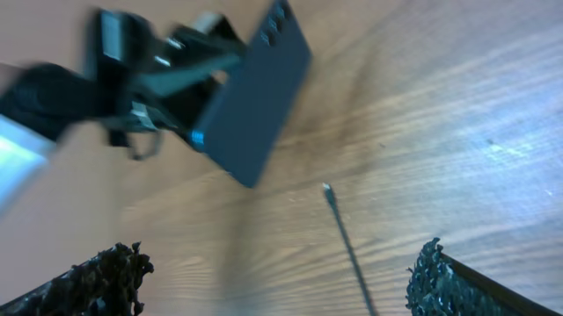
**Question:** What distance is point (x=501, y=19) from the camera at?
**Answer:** 27.6 cm

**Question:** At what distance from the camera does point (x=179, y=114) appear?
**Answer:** 25.3 cm

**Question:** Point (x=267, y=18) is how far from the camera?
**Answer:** 22.9 cm

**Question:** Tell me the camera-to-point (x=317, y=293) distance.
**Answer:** 38.7 cm

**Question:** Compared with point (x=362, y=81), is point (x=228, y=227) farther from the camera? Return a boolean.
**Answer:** true

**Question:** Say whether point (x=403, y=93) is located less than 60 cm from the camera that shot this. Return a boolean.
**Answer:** true

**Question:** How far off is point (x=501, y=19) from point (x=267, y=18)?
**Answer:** 23.2 cm

